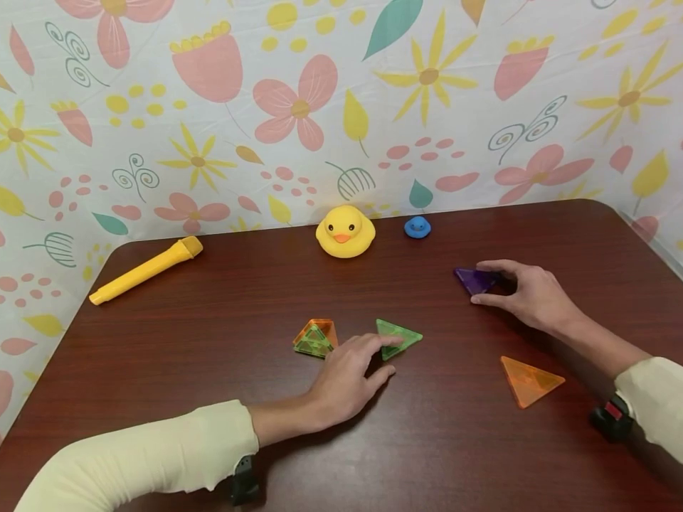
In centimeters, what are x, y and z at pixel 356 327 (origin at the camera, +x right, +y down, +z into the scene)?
(2.2, 12.3, 53.2)

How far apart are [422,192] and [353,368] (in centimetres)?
38.7

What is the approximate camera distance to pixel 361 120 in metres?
0.513

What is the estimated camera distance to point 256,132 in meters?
0.499

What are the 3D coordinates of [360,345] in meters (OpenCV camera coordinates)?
(0.023, 0.126, 0.434)

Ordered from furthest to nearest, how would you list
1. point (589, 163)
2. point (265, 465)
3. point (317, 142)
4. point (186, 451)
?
point (589, 163), point (317, 142), point (265, 465), point (186, 451)

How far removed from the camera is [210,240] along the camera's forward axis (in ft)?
2.360

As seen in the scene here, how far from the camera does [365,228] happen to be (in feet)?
2.001

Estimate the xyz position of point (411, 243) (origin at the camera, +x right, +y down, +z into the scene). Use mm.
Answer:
(129, -26, 656)

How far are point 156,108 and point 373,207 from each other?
1.365 ft

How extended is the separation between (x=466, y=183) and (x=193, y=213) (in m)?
0.516

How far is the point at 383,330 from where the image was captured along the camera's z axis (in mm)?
525

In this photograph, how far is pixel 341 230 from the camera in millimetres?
580

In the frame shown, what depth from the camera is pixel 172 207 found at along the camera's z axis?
0.627 meters

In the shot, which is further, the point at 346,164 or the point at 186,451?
the point at 346,164

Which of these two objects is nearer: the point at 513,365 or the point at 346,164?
the point at 513,365

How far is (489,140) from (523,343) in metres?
0.329

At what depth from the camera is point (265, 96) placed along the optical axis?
0.456 m

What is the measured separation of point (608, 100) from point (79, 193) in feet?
2.873

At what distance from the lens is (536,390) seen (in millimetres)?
451

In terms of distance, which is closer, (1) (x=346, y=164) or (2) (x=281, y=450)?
(2) (x=281, y=450)

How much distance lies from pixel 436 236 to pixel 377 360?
0.959 ft

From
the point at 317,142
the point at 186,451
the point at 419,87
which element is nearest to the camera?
the point at 186,451
